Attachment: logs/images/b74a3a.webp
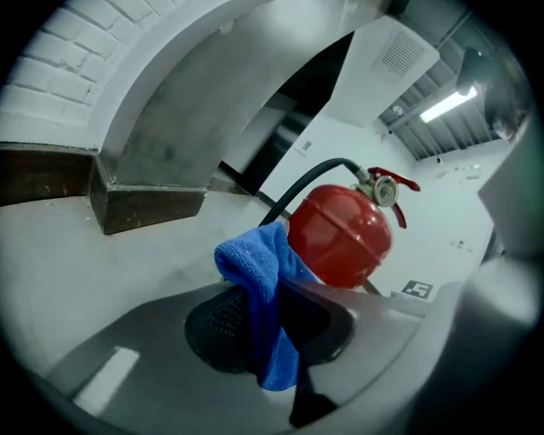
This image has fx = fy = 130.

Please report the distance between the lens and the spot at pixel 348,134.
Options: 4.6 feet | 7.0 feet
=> 7.0 feet
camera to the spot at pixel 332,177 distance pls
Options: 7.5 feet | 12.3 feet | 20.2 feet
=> 7.5 feet
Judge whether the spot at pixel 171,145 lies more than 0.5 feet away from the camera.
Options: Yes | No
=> Yes
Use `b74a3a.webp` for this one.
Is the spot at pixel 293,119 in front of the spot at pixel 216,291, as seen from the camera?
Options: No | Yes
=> No
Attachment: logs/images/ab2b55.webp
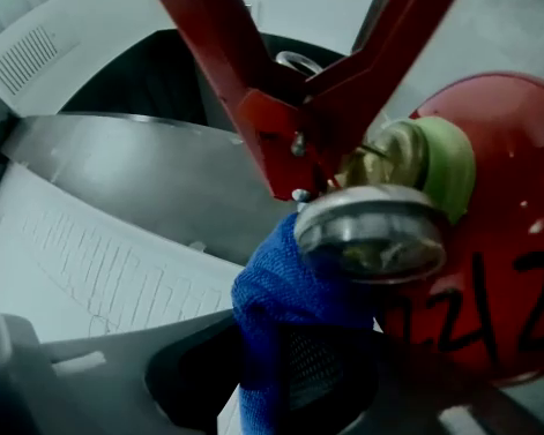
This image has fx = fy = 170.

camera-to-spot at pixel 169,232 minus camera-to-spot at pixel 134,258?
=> -0.5 feet
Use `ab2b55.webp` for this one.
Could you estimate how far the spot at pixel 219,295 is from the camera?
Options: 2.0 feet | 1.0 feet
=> 2.0 feet
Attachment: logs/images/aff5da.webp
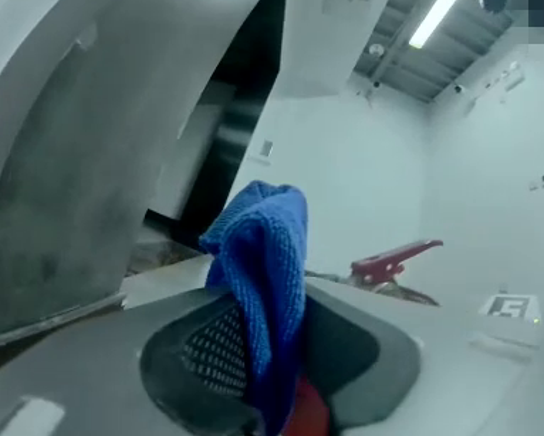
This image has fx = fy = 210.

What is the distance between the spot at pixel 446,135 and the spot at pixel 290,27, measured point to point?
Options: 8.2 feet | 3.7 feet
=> 8.2 feet
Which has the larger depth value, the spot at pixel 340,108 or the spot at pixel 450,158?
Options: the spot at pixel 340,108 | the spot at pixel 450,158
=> the spot at pixel 340,108
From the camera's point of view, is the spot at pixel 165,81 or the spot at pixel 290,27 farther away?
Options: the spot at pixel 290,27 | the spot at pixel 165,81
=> the spot at pixel 290,27
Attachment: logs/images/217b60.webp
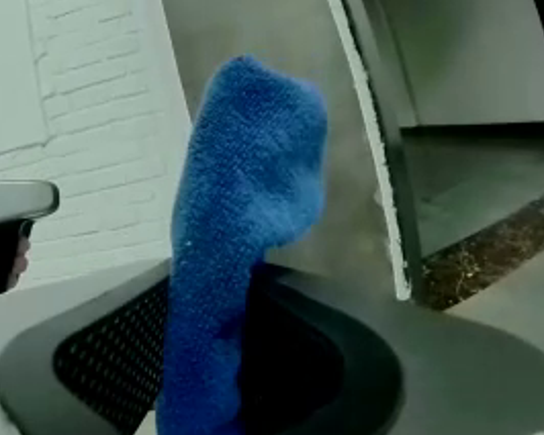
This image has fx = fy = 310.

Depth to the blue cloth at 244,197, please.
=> 0.3 feet
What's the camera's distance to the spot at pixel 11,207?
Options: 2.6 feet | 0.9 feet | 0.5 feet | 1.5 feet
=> 0.5 feet
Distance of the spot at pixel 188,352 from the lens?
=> 0.3 feet
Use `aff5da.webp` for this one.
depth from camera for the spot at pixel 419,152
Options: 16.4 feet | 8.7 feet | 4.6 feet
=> 8.7 feet
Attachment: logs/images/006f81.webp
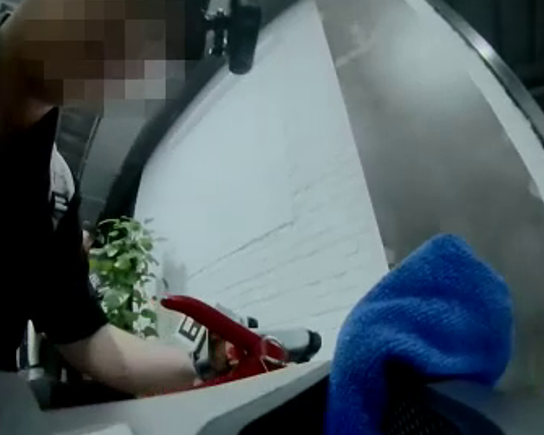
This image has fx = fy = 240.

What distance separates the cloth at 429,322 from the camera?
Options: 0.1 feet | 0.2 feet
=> 0.2 feet
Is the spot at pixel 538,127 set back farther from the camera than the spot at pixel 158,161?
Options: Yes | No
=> No
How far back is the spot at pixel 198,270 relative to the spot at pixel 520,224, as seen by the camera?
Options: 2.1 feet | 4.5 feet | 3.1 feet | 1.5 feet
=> 4.5 feet
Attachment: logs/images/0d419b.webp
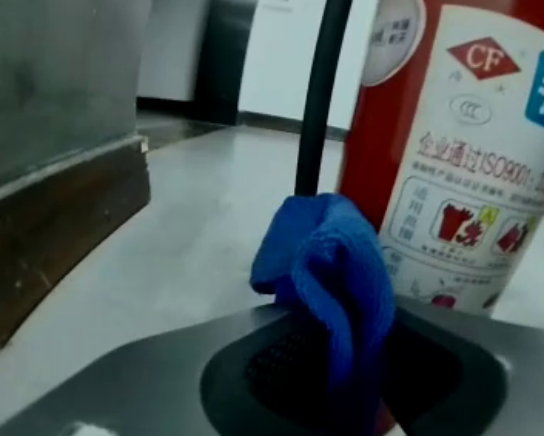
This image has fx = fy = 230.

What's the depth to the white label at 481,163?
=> 0.2 feet
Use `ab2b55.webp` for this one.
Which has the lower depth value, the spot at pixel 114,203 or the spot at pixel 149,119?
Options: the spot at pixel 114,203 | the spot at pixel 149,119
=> the spot at pixel 114,203
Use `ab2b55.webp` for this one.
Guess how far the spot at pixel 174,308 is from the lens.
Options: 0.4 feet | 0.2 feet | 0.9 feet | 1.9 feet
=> 1.9 feet
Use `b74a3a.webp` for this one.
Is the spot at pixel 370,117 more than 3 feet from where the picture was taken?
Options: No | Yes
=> Yes
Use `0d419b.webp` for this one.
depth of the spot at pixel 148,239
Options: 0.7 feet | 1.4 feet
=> 1.4 feet
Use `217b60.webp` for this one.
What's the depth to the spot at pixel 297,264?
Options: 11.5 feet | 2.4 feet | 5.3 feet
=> 2.4 feet
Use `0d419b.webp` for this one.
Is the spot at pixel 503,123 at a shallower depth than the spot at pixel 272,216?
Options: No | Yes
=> Yes
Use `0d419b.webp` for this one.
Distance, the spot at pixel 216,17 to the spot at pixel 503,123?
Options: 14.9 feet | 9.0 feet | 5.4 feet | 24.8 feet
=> 9.0 feet
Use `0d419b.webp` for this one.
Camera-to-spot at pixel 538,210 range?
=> 0.2 feet
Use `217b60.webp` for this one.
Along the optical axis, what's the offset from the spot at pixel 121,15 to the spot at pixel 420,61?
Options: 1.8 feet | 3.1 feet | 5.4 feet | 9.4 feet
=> 9.4 feet
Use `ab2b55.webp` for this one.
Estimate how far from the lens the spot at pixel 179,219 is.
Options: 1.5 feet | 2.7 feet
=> 1.5 feet
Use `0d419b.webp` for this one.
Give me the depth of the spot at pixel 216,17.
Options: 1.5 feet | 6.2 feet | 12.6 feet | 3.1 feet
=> 6.2 feet
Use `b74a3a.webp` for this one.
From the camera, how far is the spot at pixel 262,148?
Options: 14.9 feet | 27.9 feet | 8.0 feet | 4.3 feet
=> 8.0 feet
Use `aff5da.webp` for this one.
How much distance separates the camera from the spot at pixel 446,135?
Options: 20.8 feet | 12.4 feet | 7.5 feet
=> 7.5 feet
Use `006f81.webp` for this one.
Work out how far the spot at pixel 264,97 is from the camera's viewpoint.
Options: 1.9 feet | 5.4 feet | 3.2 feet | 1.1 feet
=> 5.4 feet
